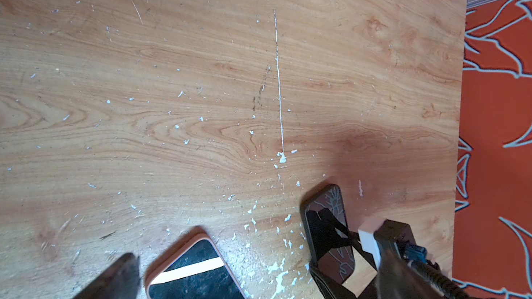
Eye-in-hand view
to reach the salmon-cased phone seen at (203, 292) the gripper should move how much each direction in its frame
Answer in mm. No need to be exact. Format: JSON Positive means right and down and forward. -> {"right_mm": -54, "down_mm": 179, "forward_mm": 96}
